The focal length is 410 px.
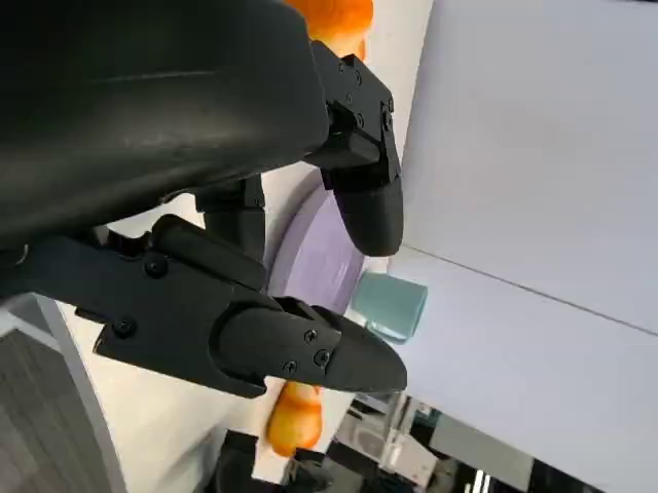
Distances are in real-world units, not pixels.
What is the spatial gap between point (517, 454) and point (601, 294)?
1185 mm

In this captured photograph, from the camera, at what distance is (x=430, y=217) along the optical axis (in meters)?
0.683

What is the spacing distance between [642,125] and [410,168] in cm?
30.6

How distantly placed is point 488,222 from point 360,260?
265 mm

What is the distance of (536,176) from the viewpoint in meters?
0.562

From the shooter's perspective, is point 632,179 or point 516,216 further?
point 516,216

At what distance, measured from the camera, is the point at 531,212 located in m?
0.587

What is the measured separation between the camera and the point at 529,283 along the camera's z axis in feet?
2.090

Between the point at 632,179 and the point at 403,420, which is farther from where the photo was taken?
the point at 403,420

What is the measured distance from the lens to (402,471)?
3150 millimetres

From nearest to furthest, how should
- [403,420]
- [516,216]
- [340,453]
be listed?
[516,216] → [403,420] → [340,453]

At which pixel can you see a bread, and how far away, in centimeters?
(295, 416), 43.8 centimeters

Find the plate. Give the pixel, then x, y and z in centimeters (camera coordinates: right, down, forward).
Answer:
(324, 262), at (-1.1, 1.5, 42.9)

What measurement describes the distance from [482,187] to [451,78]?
0.165m

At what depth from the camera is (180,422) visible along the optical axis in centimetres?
28.2

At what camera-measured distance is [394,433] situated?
1747 mm

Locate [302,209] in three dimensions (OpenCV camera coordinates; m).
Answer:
(-0.026, -0.032, 0.335)

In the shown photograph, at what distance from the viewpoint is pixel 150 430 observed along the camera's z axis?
0.252 m

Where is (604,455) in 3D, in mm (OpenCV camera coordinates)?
(476, 368, 706)
